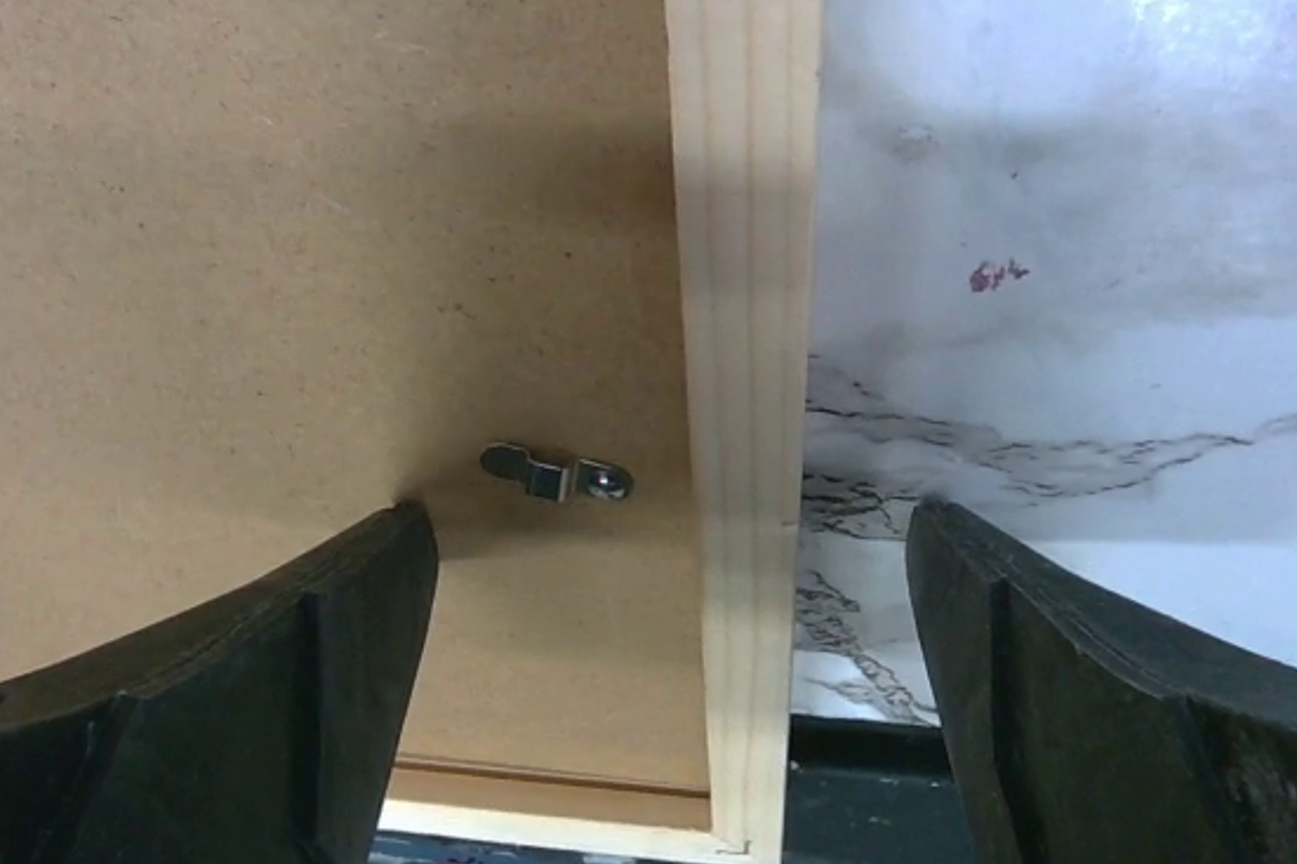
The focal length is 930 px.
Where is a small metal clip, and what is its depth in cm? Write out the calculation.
Pixel: (547, 479)
Edge pixels: (482, 462), (629, 492)
Apparent size = sqrt((629 - 482)^2 + (492 - 462)^2) = 150 px
Actual size ≈ 2.3 cm
Depth = focal length * actual size / apparent size = 930 * 2.3 / 150 = 14.3 cm
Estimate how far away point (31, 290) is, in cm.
13.0
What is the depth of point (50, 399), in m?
0.143
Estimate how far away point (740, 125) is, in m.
0.094
